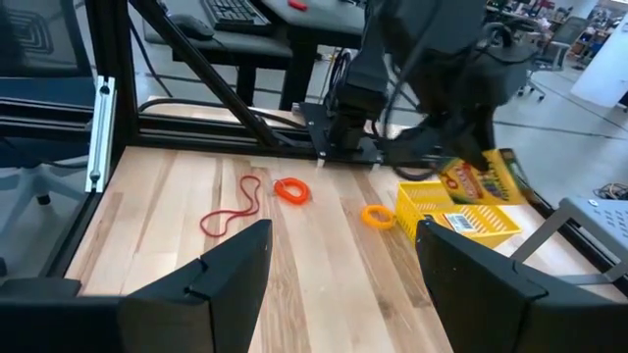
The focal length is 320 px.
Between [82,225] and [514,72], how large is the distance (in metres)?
0.465

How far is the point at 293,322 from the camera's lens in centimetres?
32.3

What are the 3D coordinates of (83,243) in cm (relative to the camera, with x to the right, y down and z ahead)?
(-24.7, 7.1, 33.8)

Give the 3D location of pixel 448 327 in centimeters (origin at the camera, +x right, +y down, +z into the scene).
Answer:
(3.6, 4.0, 8.5)

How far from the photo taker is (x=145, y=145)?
488 mm

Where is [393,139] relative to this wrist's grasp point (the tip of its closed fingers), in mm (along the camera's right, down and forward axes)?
(73, -58, 223)

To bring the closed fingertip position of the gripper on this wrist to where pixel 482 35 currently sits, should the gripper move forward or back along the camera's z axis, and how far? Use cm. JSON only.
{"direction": "forward", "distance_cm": 15.0}

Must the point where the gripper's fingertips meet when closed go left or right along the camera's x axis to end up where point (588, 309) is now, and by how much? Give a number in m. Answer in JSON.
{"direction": "right", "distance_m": 0.030}

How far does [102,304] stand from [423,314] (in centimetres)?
38.9

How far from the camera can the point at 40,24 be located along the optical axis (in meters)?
1.143

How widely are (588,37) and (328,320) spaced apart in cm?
603.3

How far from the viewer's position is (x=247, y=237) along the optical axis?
88mm

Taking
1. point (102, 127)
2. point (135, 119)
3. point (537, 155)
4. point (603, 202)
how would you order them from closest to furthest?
point (603, 202) → point (102, 127) → point (135, 119) → point (537, 155)

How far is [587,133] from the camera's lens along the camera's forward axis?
4063 mm

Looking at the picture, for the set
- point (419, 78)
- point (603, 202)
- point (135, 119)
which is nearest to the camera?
point (419, 78)

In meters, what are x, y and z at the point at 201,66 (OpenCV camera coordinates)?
(-0.153, -0.152, 0.432)

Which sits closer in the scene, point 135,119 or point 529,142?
point 135,119

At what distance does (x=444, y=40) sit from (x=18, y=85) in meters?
1.497

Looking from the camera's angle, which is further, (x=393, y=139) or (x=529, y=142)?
(x=529, y=142)

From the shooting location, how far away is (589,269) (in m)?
0.499

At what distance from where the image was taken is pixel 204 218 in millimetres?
405

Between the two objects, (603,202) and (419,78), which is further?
(603,202)

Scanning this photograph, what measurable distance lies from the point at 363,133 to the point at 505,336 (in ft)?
1.706

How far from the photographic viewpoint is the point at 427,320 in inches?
14.14

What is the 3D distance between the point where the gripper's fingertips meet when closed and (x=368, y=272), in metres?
0.308

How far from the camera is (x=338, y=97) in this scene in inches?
19.97

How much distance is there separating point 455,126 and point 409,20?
0.430ft
